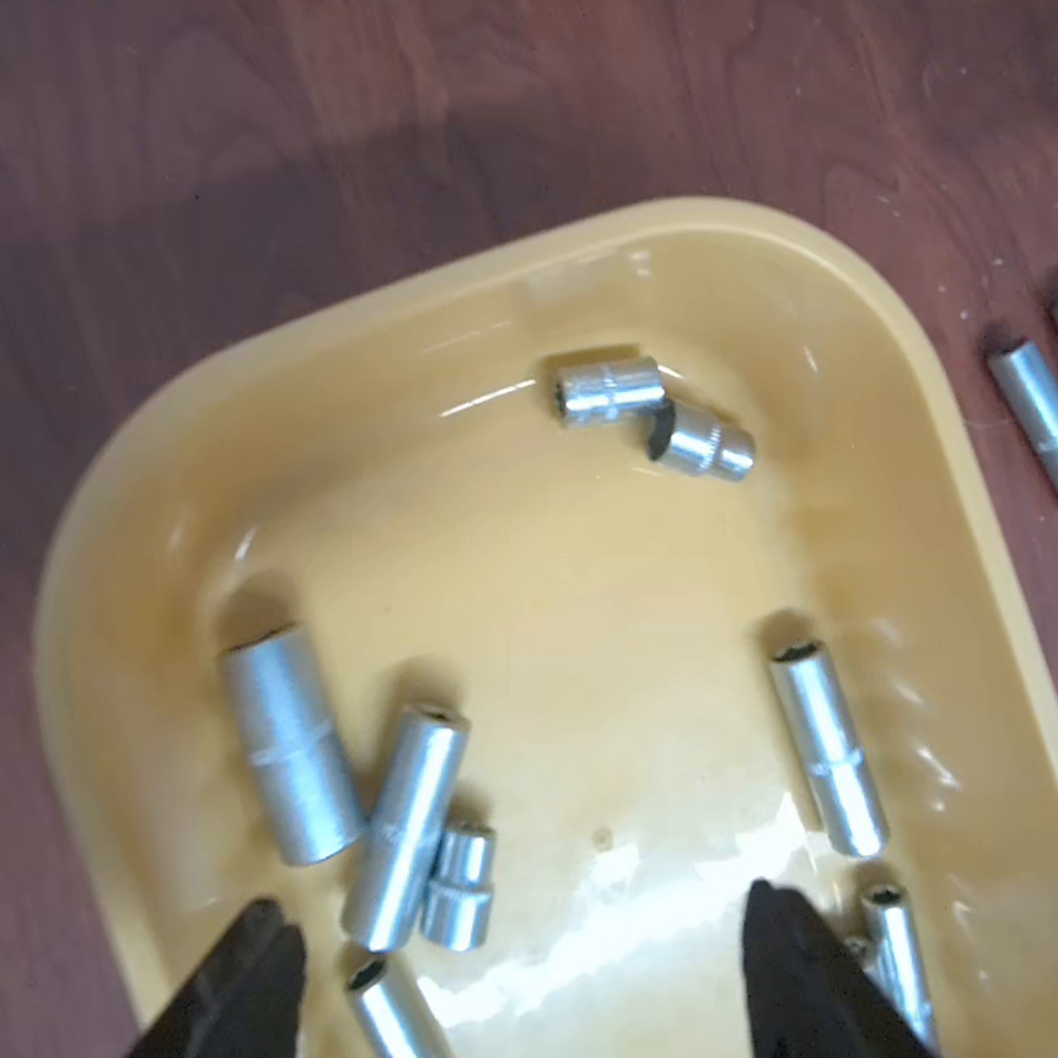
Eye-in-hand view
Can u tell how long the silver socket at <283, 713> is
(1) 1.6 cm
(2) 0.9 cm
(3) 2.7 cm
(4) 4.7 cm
(4)
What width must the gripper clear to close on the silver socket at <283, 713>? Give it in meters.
0.019 m.
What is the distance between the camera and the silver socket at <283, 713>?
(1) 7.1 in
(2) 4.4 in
(1)
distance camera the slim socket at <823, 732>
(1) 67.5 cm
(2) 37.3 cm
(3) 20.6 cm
(3)
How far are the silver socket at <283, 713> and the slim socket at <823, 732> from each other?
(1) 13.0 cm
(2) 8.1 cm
(1)
